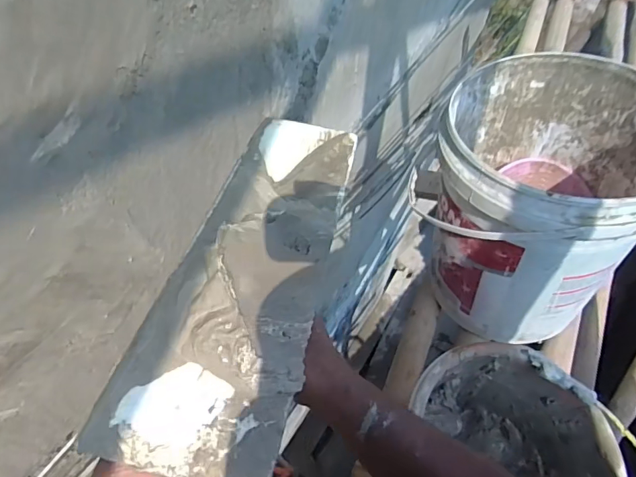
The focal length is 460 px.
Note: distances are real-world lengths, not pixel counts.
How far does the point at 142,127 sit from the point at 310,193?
0.333m

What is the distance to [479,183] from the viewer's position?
576 millimetres

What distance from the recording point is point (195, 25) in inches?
22.97

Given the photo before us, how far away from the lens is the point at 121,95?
0.541m

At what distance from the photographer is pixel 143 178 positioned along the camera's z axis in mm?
643

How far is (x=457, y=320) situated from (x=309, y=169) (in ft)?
1.855

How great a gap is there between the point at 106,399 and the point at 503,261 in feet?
1.736

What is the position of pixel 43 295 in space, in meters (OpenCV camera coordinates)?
(-0.353, 0.073, 0.592)

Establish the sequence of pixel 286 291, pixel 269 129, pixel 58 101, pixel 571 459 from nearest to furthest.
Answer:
pixel 286 291
pixel 269 129
pixel 58 101
pixel 571 459

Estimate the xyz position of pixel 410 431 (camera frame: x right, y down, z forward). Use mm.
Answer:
(72, 153, 362)

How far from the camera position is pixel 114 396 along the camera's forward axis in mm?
272

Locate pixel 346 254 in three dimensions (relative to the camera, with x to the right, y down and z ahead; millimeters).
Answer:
(134, 78, 2163)

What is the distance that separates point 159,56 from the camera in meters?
0.558

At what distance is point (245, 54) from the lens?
2.304ft

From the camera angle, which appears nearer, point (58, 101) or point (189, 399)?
point (189, 399)

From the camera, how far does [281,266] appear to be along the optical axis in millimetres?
310

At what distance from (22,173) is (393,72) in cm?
105.6

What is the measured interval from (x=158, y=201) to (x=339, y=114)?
1.815 ft

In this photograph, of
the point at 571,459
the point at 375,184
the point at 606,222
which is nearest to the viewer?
the point at 606,222

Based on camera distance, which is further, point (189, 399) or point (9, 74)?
point (9, 74)

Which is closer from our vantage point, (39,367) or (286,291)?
(286,291)

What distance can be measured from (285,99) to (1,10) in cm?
52.6

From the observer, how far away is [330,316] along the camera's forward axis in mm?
2523
